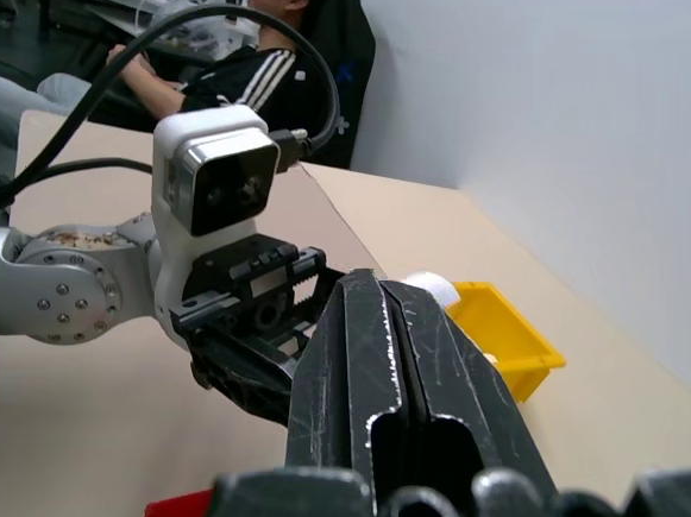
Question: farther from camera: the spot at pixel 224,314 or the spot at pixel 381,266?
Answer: the spot at pixel 381,266

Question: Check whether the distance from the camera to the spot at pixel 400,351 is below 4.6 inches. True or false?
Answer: true

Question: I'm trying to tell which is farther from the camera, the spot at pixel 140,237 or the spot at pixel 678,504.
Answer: the spot at pixel 140,237

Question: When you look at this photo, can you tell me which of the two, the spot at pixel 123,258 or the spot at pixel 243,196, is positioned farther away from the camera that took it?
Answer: the spot at pixel 123,258

